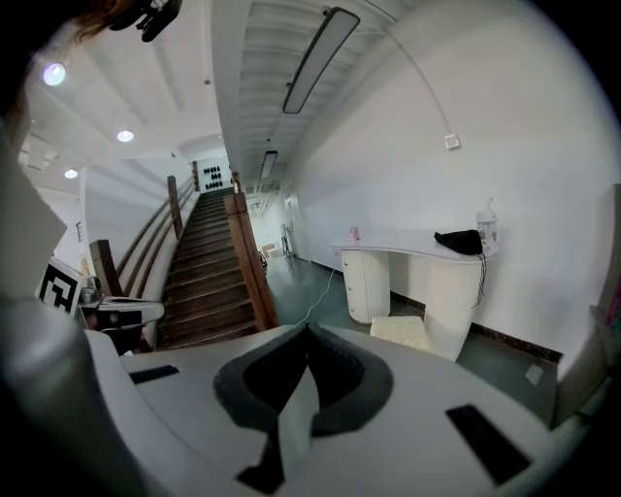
Operator: I want to know how far the stool at (400, 333) is from the surface at (211, 332).
Robot: 157.3 centimeters
Operator: I want to know how far the surface at (240, 220) is from the table at (408, 248).
Robot: 107.4 centimeters
Operator: I want to know how far the surface at (336, 253) is from the surface at (362, 192).
Robot: 106.0 centimeters
Operator: I want to know how far the surface at (402, 147) is from the surface at (416, 239).
Robot: 77.0 centimeters
